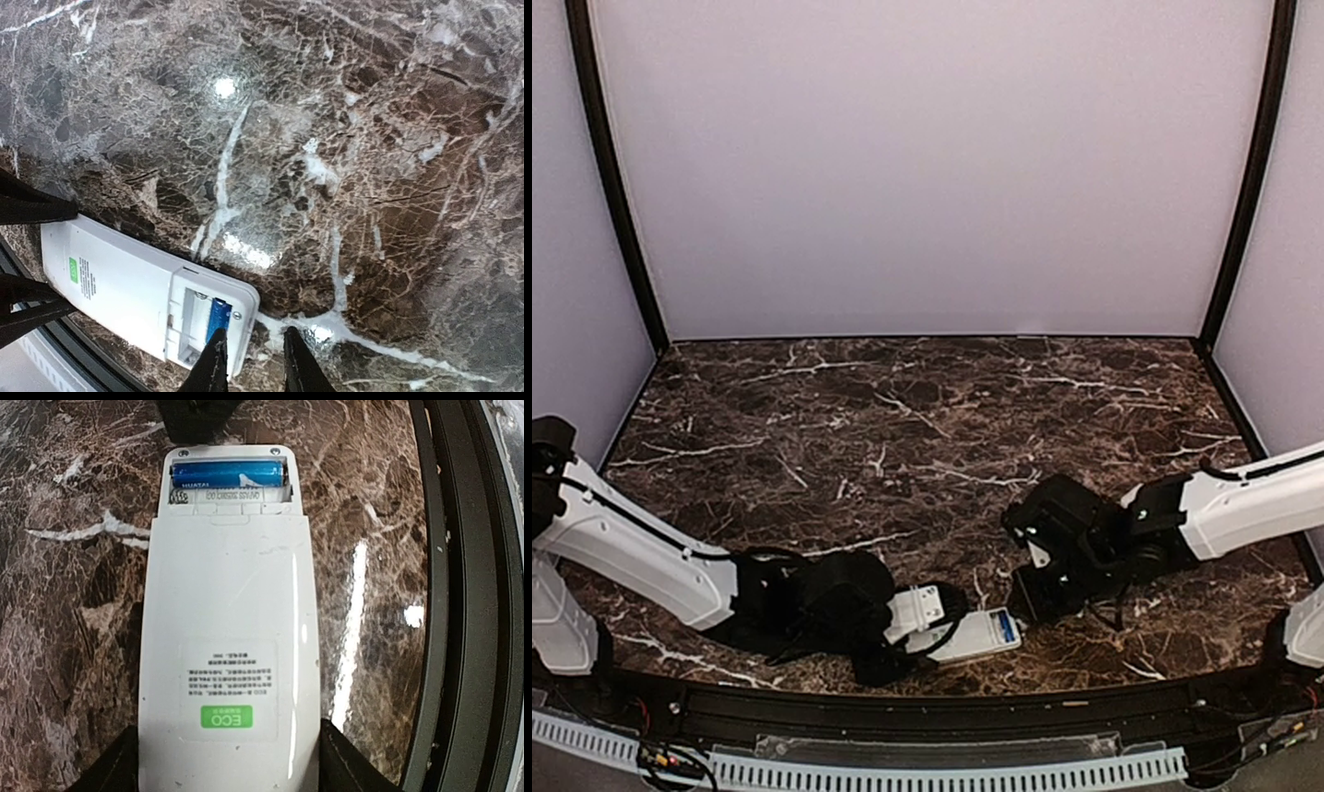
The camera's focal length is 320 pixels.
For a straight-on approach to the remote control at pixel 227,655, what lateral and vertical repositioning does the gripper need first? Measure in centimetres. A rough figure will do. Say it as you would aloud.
zero centimetres to the left, then three centimetres up

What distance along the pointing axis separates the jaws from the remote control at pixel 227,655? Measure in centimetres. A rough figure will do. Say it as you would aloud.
one centimetre

